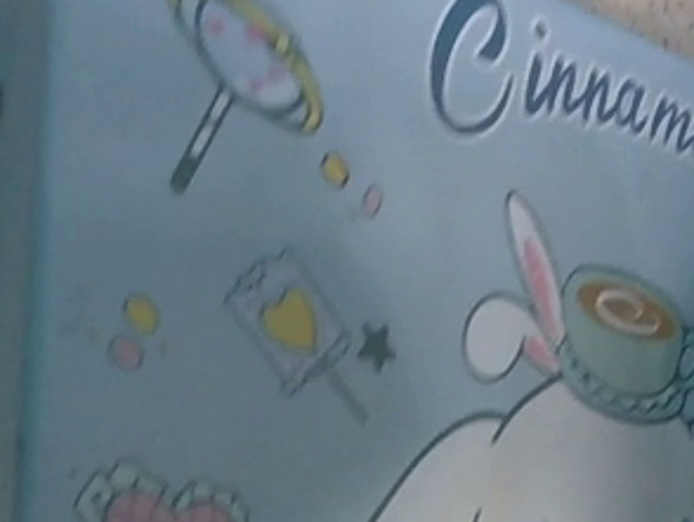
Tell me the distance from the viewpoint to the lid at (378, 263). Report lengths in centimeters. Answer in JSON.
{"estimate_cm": 11.4}
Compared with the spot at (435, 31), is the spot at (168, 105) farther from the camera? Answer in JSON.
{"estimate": false}
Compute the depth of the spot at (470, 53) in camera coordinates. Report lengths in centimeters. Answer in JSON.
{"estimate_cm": 12.9}
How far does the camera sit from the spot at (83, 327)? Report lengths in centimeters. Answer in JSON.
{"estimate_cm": 9.1}
